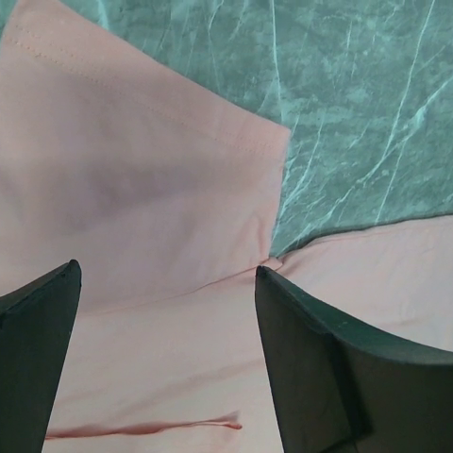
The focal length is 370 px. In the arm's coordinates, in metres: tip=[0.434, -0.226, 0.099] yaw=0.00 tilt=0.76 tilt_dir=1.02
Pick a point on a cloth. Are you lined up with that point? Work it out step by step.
Cloth: pixel (113, 165)
Spot straight below the gripper: (110, 226)
Gap right in the image ~ 0.003 m
Gap up in the image ~ 0.036 m
Image right, in the arm's axes = (cos(yaw), sin(yaw)) = (cos(0.00), sin(0.00)) = (1.000, 0.000)
Image up, in the arm's axes = (-sin(yaw), cos(yaw)) = (0.000, 1.000)
Move = gap right * image right + gap up * image up = 0.003 * (1.000, 0.000) + 0.036 * (0.000, 1.000) = (0.003, 0.036) m
Target = tip + move = (0.434, -0.226) + (0.003, 0.036) = (0.437, -0.190) m
Length of the move = sqrt(0.003**2 + 0.036**2) = 0.036 m
Lined up (within 0.02 m)? 0.036 >= 0.02, so no
